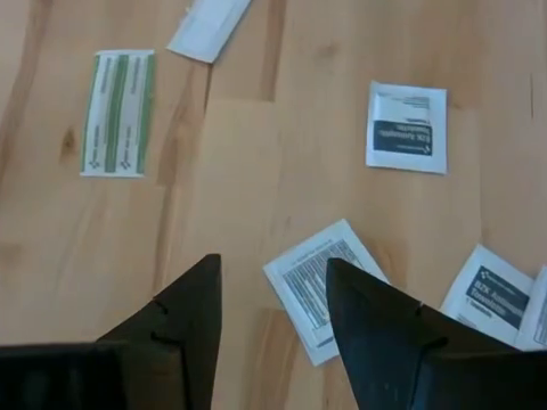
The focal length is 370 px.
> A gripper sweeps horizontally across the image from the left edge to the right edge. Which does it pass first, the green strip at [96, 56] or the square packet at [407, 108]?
the green strip
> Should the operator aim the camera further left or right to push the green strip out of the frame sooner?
right
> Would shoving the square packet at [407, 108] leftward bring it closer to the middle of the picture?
yes
